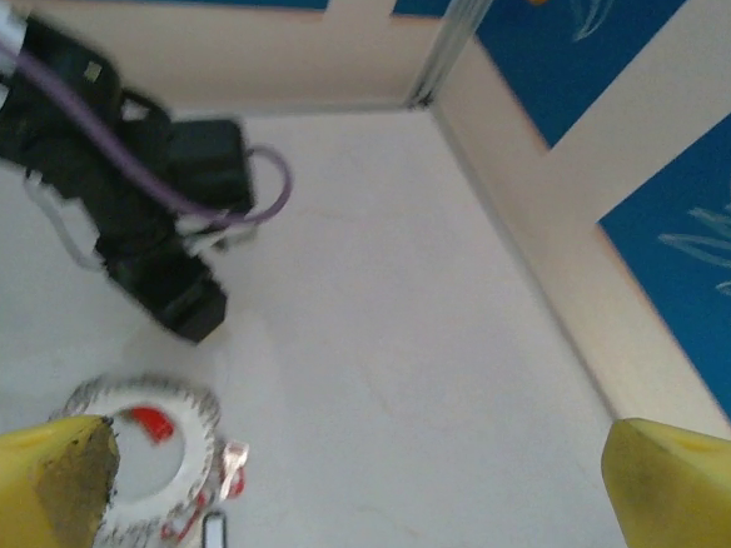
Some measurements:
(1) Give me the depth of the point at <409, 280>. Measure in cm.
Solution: 66.7 cm
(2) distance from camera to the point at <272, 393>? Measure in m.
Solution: 0.533 m
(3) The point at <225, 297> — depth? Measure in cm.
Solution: 44.3 cm
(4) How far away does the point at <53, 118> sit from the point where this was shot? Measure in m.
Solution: 0.256 m
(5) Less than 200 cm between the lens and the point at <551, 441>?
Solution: yep
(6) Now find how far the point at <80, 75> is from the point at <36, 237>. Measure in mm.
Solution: 343 mm
